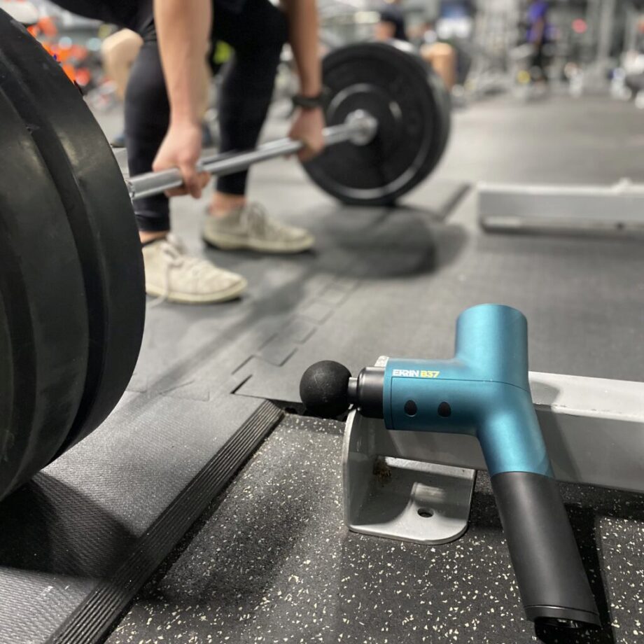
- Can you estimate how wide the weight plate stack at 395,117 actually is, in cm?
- 43.8 centimeters
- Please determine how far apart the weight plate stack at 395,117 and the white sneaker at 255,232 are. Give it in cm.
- 56.3 centimeters
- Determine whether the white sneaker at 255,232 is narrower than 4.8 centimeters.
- no
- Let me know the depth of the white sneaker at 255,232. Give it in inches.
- 88.5 inches
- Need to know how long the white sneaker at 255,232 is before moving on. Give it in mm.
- 269 millimeters
